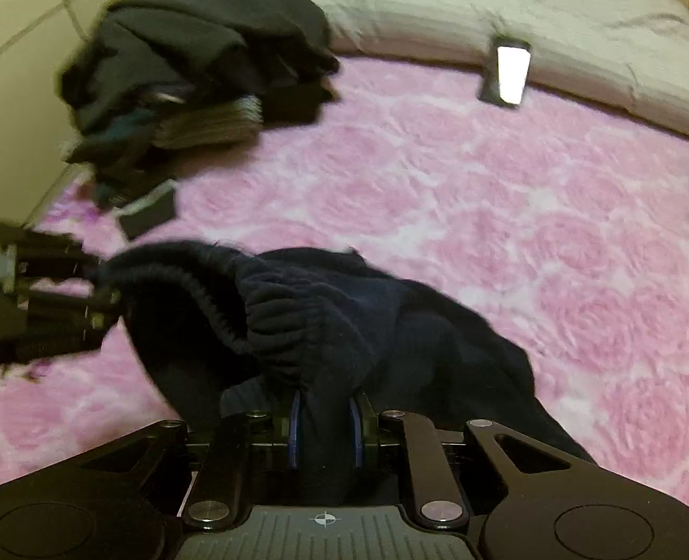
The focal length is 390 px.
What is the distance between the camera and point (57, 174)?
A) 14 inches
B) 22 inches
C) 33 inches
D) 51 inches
D
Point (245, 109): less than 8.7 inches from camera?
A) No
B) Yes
A
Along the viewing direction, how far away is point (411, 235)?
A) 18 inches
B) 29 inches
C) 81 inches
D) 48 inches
A
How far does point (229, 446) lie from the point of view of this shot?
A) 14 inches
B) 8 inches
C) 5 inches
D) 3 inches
D
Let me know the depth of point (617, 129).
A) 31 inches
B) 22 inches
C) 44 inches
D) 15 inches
B
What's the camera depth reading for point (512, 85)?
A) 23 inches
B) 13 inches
A
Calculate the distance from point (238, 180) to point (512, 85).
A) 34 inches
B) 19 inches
B
